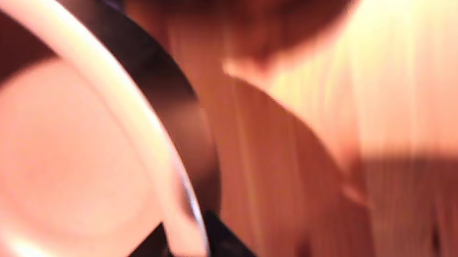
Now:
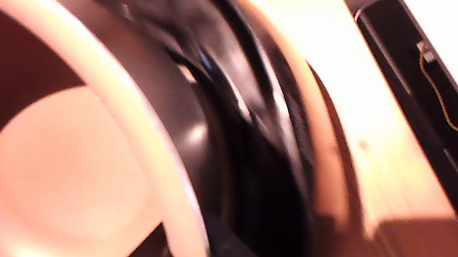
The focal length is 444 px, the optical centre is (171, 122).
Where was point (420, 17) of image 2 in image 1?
out of view
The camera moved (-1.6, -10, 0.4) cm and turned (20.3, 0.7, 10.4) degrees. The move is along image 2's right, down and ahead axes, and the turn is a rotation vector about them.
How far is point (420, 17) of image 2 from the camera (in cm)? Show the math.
Same point in image 1: out of view, so can't triangulate
Estimated depth ≈ 29.8 cm
